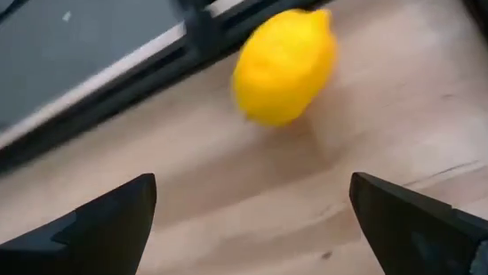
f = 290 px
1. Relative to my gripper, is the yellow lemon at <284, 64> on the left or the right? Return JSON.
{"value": "right"}
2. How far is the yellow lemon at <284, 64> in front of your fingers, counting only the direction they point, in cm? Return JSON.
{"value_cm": 5.4}
